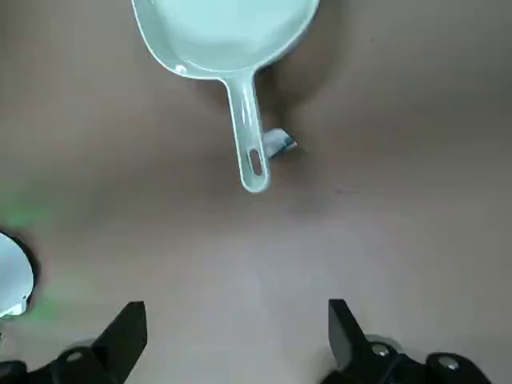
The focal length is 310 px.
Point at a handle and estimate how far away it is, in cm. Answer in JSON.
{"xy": [254, 175], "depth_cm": 33.2}
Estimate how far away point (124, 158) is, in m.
0.455
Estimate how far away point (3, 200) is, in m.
0.528
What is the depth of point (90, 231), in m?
0.501
